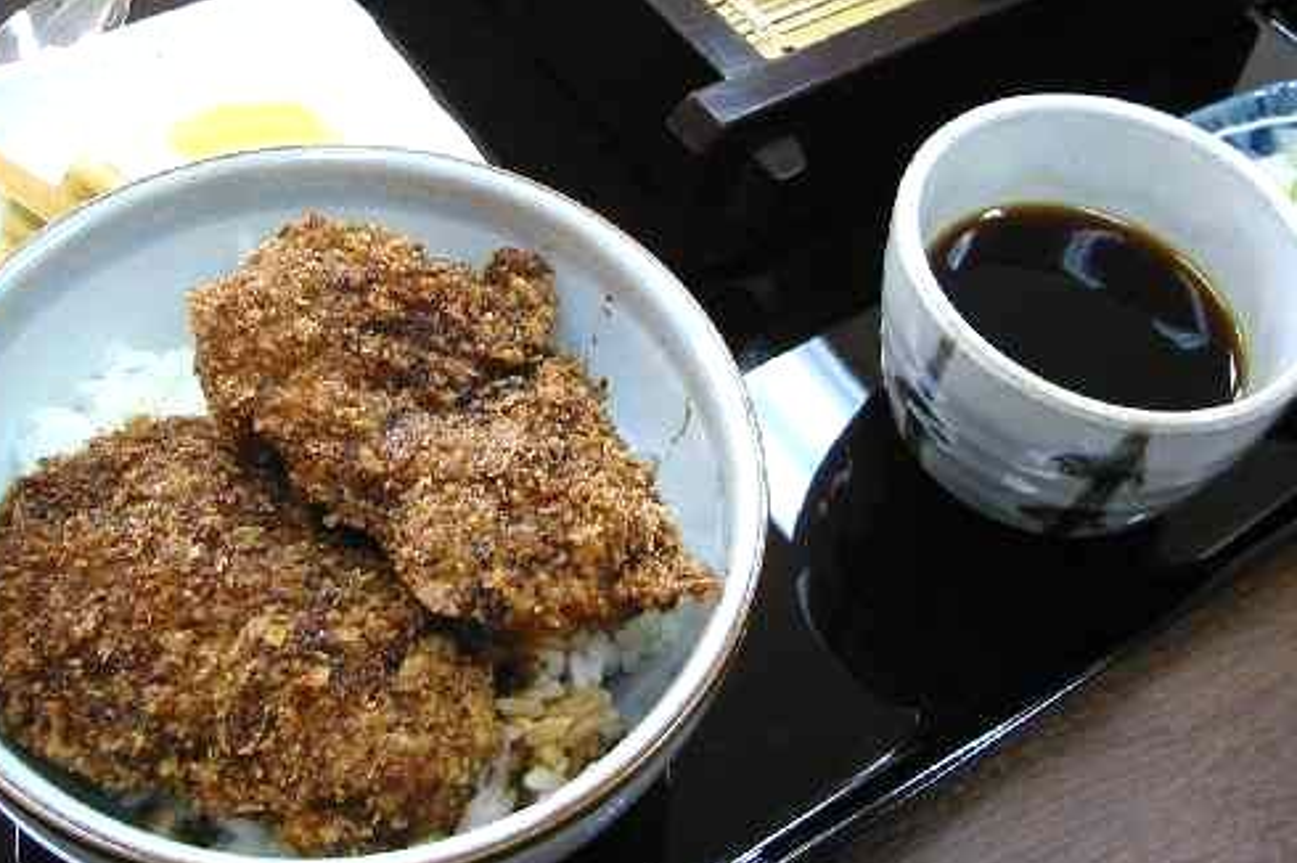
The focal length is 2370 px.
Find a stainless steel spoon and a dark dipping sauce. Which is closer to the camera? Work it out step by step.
Stainless steel spoon: pixel (56, 19), depth: about 51.0 cm
Dark dipping sauce: pixel (1091, 305), depth: about 43.3 cm
Comparison: 43.3 < 51.0
Answer: dark dipping sauce
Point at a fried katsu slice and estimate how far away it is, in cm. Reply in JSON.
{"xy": [221, 647], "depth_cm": 35.3}
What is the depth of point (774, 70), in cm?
45.0
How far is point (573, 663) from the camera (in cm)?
36.6
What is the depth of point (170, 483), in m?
0.376
